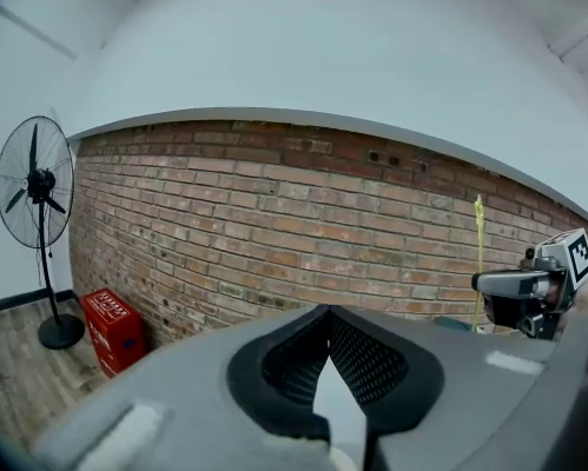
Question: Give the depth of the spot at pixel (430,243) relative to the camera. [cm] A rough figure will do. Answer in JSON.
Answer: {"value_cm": 53}

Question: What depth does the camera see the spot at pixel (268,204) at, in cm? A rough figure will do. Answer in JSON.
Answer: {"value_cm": 63}

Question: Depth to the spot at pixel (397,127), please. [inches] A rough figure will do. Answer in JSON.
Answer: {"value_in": 16}

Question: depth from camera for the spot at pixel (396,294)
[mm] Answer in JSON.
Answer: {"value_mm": 568}

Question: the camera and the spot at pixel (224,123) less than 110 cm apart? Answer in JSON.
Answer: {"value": true}

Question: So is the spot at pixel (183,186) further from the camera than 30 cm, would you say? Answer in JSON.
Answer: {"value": true}

